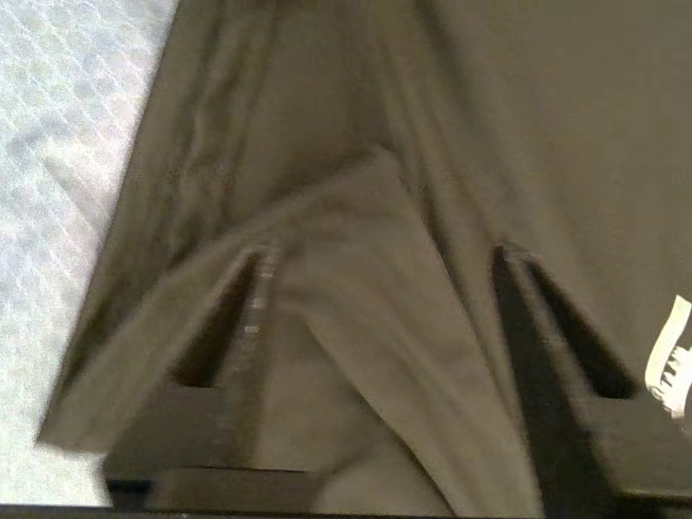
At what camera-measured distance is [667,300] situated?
254mm

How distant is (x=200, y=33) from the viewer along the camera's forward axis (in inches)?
6.26

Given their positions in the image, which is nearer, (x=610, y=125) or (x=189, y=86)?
(x=189, y=86)

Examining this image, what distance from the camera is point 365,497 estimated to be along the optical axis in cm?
21.2

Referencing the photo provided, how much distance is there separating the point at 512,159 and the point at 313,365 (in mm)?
129

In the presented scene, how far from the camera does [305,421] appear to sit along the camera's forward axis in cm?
20.5

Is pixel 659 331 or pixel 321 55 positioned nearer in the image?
pixel 321 55

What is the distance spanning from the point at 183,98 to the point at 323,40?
0.186 ft

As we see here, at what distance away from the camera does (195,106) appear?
16.2 centimetres

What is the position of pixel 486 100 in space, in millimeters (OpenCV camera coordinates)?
(61, -69, 206)

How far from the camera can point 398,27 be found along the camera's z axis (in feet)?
0.618

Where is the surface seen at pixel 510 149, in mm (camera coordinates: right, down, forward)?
(75, -50, 213)

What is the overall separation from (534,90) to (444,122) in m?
0.048

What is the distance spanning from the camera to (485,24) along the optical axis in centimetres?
20.1

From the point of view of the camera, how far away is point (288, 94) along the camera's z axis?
17.8 cm

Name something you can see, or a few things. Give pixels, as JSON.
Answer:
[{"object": "black cloth", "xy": [350, 303]}]

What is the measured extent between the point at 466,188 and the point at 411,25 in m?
0.072
